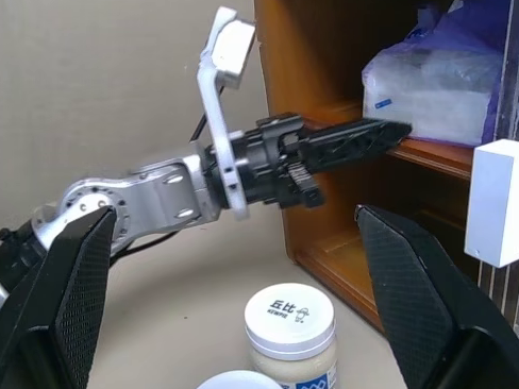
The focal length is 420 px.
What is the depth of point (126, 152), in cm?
85.9
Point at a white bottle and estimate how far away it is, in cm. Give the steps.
Location: (288, 316)
Endpoints: (251, 348), (335, 342)
Apparent size = sqrt((335 - 251)^2 + (348 - 342)^2) = 84 px
Physical size: about 4.8 cm
Depth = focal length * physical size / apparent size = 420 * 4.8 / 84 = 24.0 cm
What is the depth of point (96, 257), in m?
0.092
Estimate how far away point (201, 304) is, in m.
0.386
